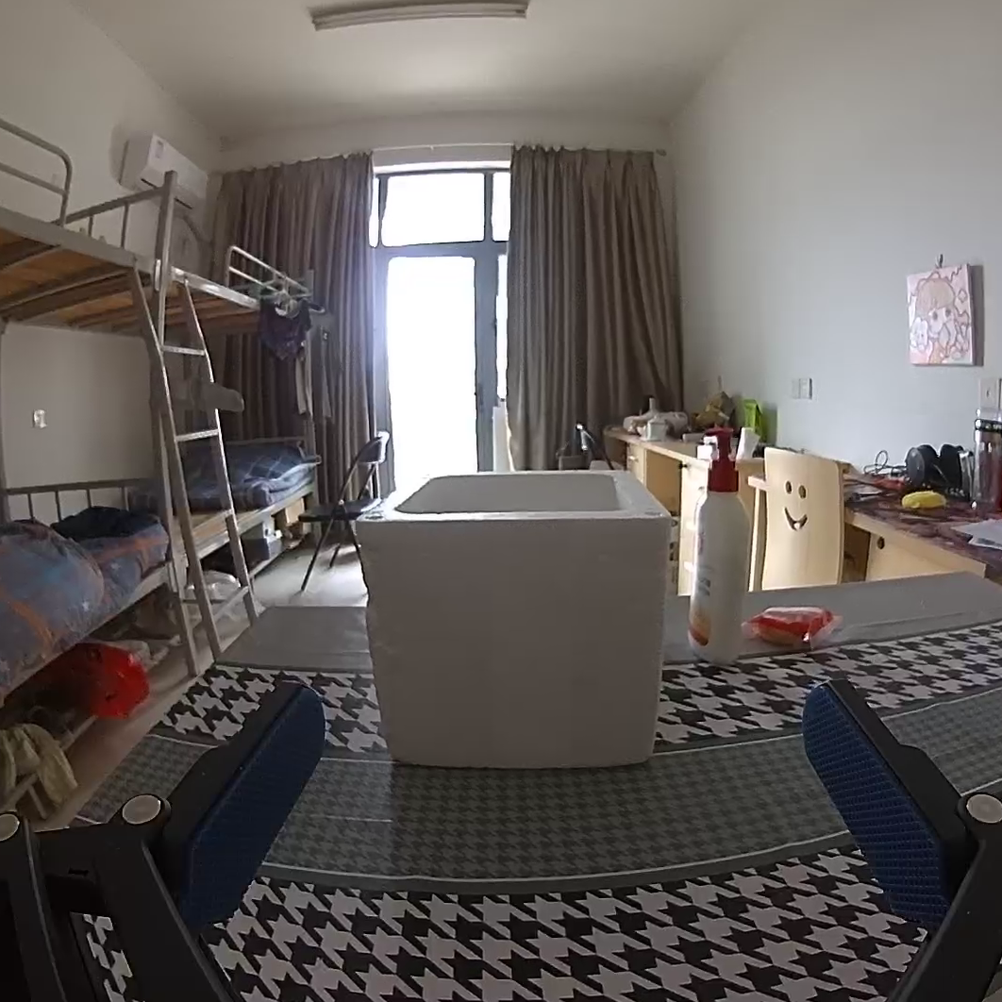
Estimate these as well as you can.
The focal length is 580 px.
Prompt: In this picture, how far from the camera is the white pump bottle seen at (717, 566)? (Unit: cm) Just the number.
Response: 46.7

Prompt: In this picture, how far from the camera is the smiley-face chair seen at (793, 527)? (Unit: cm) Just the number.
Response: 136.4

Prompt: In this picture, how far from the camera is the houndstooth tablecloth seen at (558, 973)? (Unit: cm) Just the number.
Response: 18.7

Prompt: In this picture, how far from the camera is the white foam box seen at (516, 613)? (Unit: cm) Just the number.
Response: 31.5

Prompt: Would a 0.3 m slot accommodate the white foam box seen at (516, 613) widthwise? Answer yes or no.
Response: Yes.

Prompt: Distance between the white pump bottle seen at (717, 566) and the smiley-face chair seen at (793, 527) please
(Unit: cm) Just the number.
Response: 100.2

